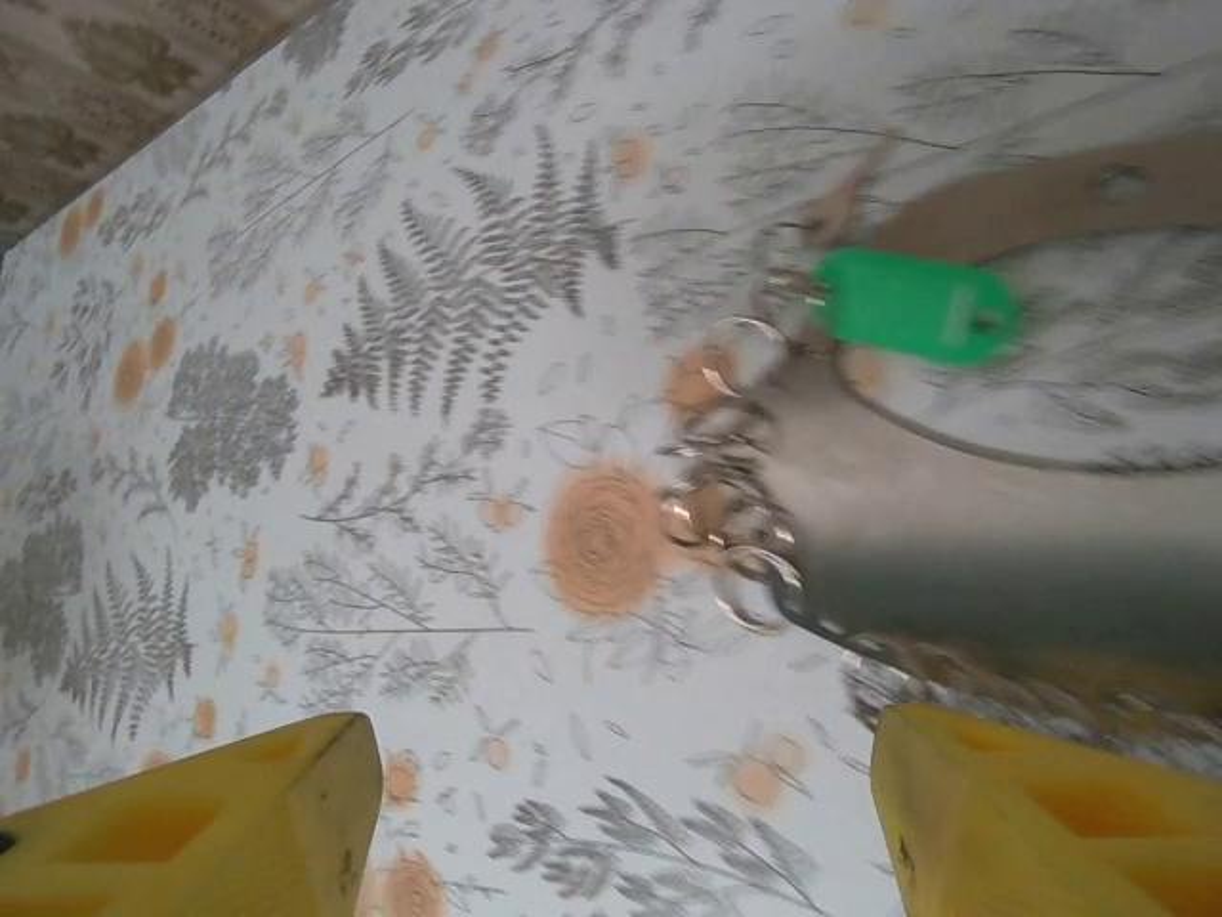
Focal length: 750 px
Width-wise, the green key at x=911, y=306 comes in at 0.022 m.
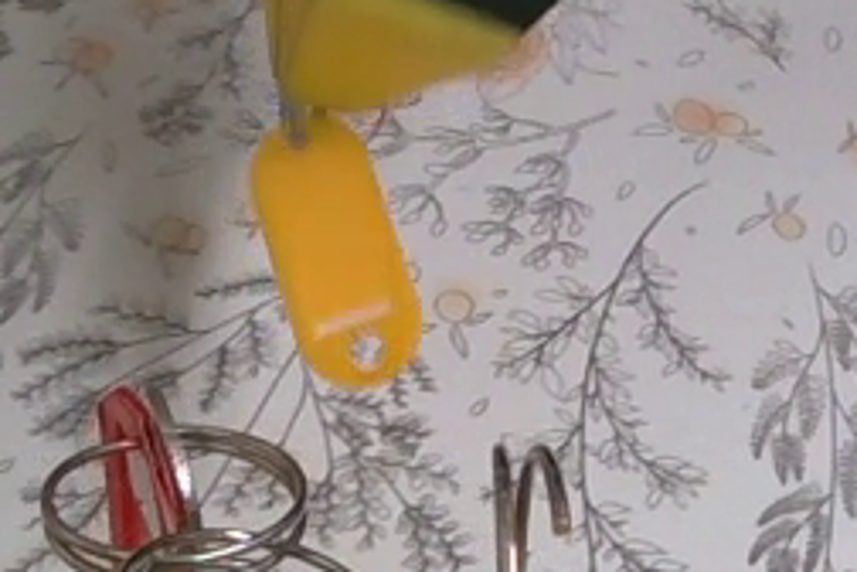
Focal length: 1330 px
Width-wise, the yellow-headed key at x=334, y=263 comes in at 0.021 m.
